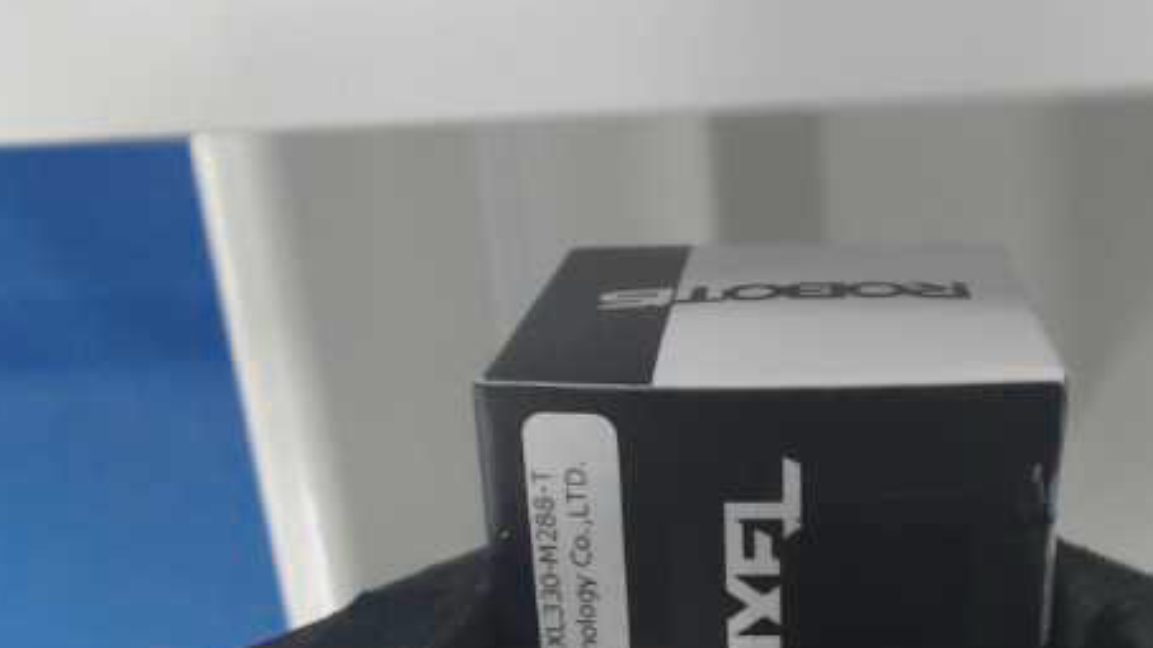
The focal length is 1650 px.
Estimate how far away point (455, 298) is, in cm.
22.1
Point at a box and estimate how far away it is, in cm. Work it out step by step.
Location: (773, 461)
Edge pixels: (501, 617), (1045, 617)
Apparent span = 1045 - 501 = 544 px
Physical span ~ 4.4 cm
Depth = focal length * physical span / apparent span = 1650 * 4.4 / 544 = 13.3 cm
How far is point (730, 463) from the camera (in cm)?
12.9
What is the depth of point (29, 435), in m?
0.239
